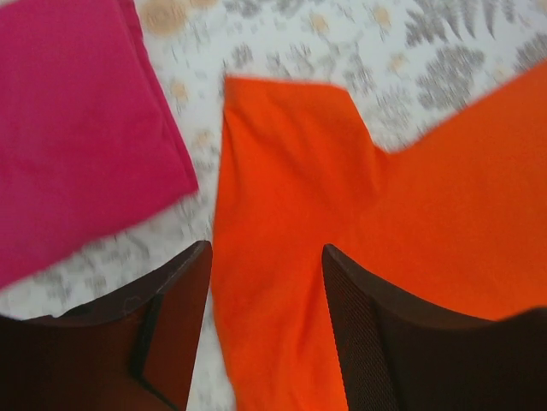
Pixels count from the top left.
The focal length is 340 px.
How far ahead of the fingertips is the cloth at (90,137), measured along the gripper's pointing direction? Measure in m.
0.131 metres
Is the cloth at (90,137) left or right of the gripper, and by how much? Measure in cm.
left: 14.1 centimetres
